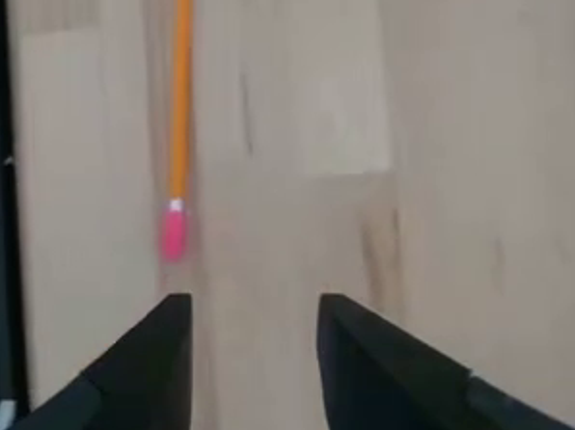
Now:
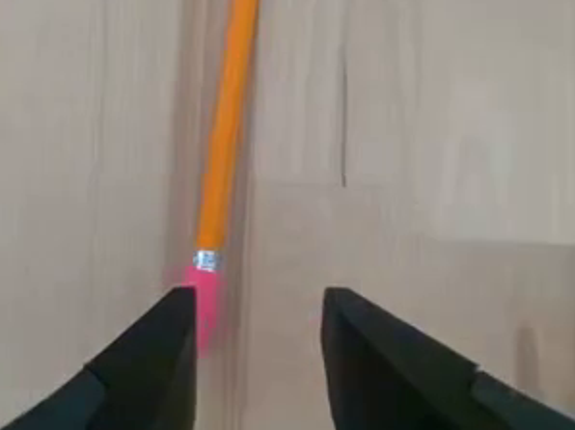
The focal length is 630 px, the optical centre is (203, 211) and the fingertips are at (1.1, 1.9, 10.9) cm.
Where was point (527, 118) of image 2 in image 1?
[353, 97]
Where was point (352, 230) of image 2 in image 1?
[258, 177]
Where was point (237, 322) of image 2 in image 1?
[200, 242]
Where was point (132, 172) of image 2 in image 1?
[129, 164]
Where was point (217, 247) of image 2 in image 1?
[182, 196]
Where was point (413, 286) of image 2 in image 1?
[298, 208]
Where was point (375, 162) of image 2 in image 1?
[267, 135]
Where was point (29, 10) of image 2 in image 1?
[56, 71]
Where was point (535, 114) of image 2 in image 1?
[357, 94]
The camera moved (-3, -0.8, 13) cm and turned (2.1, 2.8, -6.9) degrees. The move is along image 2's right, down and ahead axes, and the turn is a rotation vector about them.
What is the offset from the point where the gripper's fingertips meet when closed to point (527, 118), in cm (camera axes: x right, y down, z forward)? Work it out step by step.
In image 1: (353, 97)
Lens distortion: small
Corrected for the turn = (353, 97) rotated by (-2.1, -2.8, 6.9) degrees = (331, 138)
Parallax in x = 331 − 527 = -196 px
Pixels from centre = 331 − 203 = 128 px
Depth = (focal length × move right − pixels from centre × move ahead) / parallax = (630 × (-3) − 128 × 13) / (-196) = (-1890 − 1664) / (-196) = -3554 / (-196) = 18.1 cm
Right of the camera = (x − centre x) × depth / focal length = (527 − 203) × 18.1 / 630 = 9.3 cm
Down from the camera = (y − centre y) × depth / focal length = (118 − 211) × 18.1 / 630 = -2.7 cm
Offset = (right, down, depth) − fingertips = (9.3, -2.7, 18.1) − (1.1, 1.9, 10.9) = (8.2, -4.6, 7.2) cm
Is that point where the fingertips would close? no
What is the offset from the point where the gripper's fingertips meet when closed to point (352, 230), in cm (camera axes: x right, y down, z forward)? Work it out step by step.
In image 1: (258, 177)
Lens distortion: small
Corrected for the turn = (258, 177) rotated by (-2.1, -2.8, 6.9) degrees = (229, 205)
Parallax in x = 229 − 352 = -123 px
Pixels from centre = 229 − 203 = 26 px
Depth = (focal length × move right − pixels from centre × move ahead) / parallax = (630 × (-3) − 26 × 13) / (-123) = (-1890 − 338) / (-123) = -2228 / (-123) = 18.1 cm
Right of the camera = (x − centre x) × depth / focal length = (352 − 203) × 18.1 / 630 = 4.3 cm
Down from the camera = (y − centre y) × depth / focal length = (230 − 211) × 18.1 / 630 = 0.5 cm
Offset = (right, down, depth) − fingertips = (4.3, 0.5, 18.1) − (1.1, 1.9, 10.9) = (3.2, -1.4, 7.2) cm
Is that point where the fingertips would close? no
